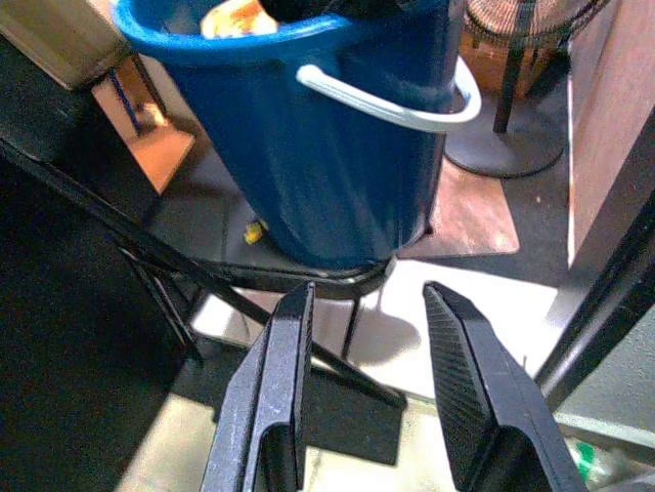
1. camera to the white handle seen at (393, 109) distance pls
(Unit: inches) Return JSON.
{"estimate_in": 12.2}
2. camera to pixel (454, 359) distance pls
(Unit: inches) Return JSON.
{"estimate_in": 3.4}
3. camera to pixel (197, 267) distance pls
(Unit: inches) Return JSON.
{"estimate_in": 20.2}
